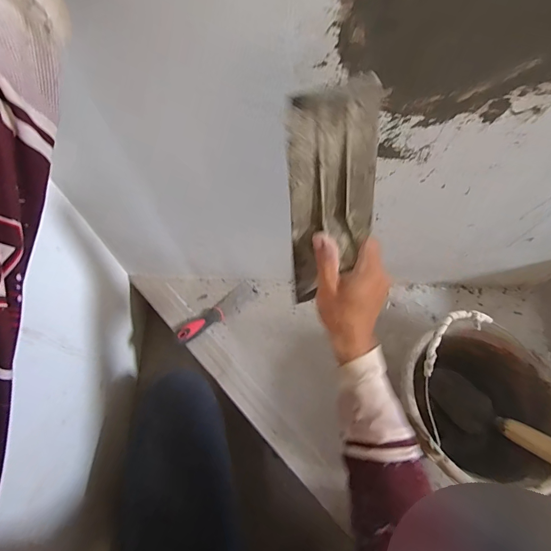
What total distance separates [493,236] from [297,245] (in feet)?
1.313

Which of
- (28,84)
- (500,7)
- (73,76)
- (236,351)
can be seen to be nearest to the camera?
(28,84)

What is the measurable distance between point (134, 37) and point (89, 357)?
491 mm

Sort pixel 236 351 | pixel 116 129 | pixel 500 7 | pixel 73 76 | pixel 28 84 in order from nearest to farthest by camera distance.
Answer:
1. pixel 28 84
2. pixel 500 7
3. pixel 73 76
4. pixel 116 129
5. pixel 236 351

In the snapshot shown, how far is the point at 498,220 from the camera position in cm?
59.2

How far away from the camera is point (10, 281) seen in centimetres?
25.2

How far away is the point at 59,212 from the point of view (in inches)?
20.92

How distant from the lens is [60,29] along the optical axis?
0.868 feet

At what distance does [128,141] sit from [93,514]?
0.651 m

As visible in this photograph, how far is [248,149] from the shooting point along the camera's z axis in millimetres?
668

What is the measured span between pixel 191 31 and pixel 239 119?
165 millimetres

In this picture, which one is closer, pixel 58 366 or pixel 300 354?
pixel 58 366

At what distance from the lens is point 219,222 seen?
29.15 inches

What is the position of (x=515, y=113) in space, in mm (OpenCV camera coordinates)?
(260, -176, 398)

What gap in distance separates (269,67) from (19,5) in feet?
1.295

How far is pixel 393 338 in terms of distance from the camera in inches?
30.12

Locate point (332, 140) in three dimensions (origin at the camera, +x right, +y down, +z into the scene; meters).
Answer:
(0.053, -0.126, 0.340)

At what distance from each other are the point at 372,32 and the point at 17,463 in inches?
25.53

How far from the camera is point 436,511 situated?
769 mm

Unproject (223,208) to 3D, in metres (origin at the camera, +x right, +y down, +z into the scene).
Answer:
(-0.103, -0.133, 0.726)

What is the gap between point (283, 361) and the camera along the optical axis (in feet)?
2.465

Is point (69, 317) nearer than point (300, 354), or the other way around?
point (69, 317)

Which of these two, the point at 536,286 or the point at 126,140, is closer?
the point at 126,140
